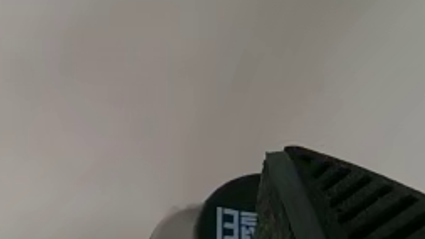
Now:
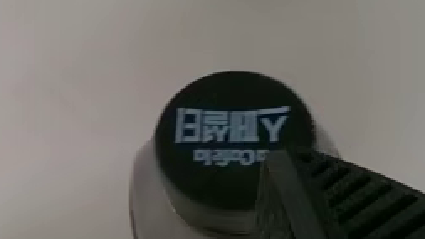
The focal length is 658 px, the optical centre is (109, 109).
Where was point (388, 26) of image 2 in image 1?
[350, 93]
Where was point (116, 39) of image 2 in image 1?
[95, 88]
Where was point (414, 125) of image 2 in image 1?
hidden
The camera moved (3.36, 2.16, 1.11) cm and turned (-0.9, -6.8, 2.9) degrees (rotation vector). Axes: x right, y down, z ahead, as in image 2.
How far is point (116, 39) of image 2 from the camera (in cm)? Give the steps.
In image 1: (95, 88)
Lens distortion: small
Corrected for the turn = (95, 88) rotated by (0.9, 6.8, -2.9) degrees = (172, 76)
Shift in x = 172 - 116 = 56 px
Pixels from centre = 172 - 109 = 63 px
Depth = (focal length * move right - pixels from centre * move ahead) / shift = (658 * 3.36 - 63 * 1.11) / 56 = (2210.88 - 69.93) / 56 = 2140.95 / 56 = 38.2 cm
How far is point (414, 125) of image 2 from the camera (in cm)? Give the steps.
In image 1: hidden, so can't triangulate
Estimated depth ≈ 32.2 cm
